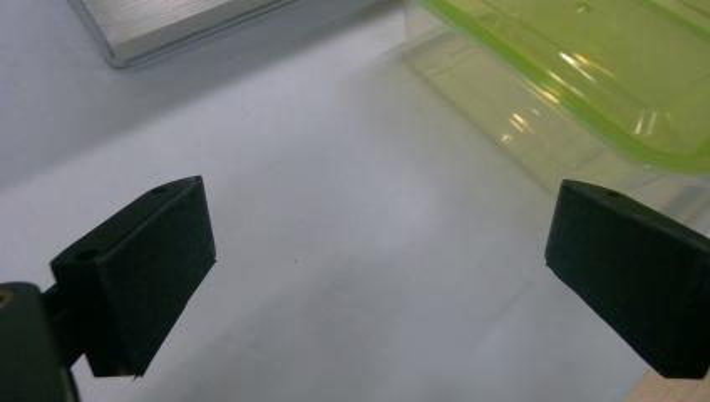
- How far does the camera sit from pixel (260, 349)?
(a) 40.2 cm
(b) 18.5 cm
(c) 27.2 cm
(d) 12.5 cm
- d
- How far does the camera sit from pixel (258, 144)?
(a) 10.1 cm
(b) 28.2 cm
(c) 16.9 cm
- c
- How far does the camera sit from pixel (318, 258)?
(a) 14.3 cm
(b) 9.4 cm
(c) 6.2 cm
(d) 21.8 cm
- a
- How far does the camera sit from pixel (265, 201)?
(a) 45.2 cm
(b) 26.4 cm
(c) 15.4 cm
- c
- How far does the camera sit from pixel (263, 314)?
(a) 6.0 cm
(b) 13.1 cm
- b
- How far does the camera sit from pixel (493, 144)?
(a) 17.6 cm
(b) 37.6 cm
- a
